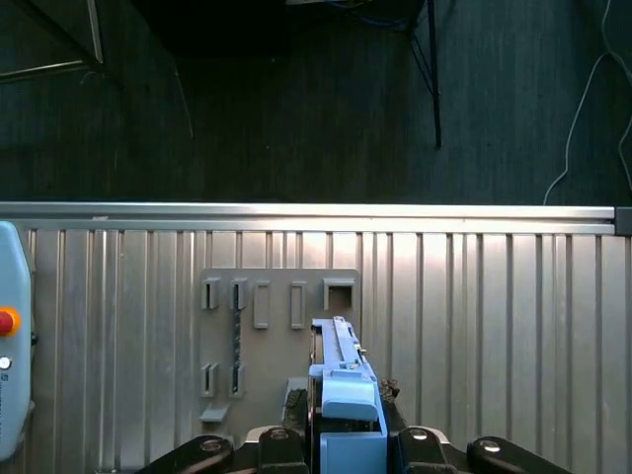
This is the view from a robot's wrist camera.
[request] Estimate the camera's range to the spot at <365, 147>. (Unit: meters)
[reply] 1.333 meters.
[request] How far back from the lens is the spot at <49, 313> (meters)?
[reply] 0.517 meters.
[request] Is the camera closer to the spot at <628, 137> than to the disk seen at <338, 357>? True or false?
[reply] False.
[request] Distance of the spot at <367, 309> from the lens (meters)?
[reply] 0.515 meters.
[request] Range to the spot at <523, 284> (meters)?
[reply] 0.515 meters.
[request] In this picture, how far from the camera is the spot at <95, 87> (meters)?
[reply] 1.351 meters.
